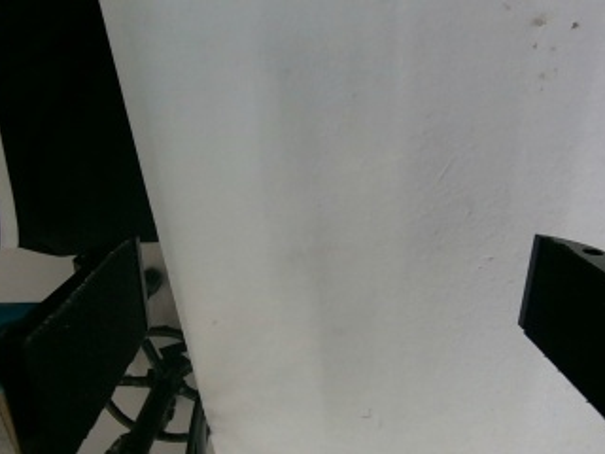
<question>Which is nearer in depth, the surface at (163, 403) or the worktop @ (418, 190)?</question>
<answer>The closer one is the worktop @ (418, 190).</answer>
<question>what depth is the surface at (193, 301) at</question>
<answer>I'd estimate 0.224 metres.</answer>
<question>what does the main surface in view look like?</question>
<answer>It's a plain off-white surface with faint shading bands and a few small marks.</answer>
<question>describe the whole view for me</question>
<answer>A plain whitish surface with a few dark specks and scuffs fills most of the frame. Two dark gripper fingers come in from the left and right edges. Past the surface's left edge there's a black area at the top and some dark curved and straight bars lower down.</answer>
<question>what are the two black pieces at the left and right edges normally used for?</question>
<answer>gripping and holding objects</answer>
